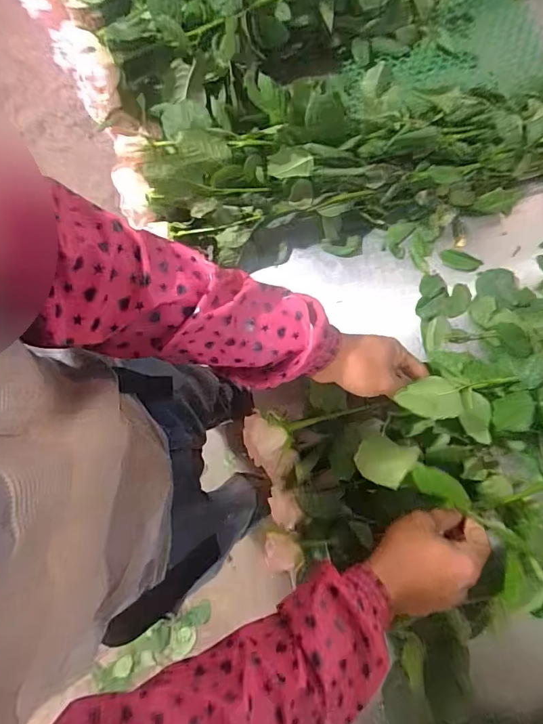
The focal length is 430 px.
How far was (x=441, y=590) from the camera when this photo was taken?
14.60 inches

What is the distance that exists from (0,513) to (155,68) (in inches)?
20.84

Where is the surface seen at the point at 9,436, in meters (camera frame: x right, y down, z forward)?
(-0.152, 0.041, 0.283)

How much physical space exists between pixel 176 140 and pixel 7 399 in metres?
0.34

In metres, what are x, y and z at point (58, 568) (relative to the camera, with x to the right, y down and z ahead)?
(-0.126, 0.123, 0.295)

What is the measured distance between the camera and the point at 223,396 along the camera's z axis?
45.49 inches

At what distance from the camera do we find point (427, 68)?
22.76 inches

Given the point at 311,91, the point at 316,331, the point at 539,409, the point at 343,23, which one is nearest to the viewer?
the point at 316,331

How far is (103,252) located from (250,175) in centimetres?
26.2

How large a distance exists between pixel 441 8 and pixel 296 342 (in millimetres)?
603

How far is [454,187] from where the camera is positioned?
1.621 feet

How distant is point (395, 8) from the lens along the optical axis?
1.862 ft

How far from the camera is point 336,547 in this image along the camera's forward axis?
17.67 inches

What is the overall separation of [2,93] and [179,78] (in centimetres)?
167.0

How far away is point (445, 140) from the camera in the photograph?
1.552 feet

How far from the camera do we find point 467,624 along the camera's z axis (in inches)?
16.46

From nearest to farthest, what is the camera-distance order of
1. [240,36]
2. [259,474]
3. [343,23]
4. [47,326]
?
[47,326] → [240,36] → [343,23] → [259,474]

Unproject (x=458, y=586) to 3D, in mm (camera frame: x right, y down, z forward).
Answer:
(166, 193, 373)

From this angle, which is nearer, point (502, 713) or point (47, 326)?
point (47, 326)

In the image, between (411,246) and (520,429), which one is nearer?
(520,429)

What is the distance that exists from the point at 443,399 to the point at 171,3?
0.56m

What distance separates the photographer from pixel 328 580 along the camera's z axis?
360mm

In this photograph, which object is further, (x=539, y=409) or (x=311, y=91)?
(x=311, y=91)
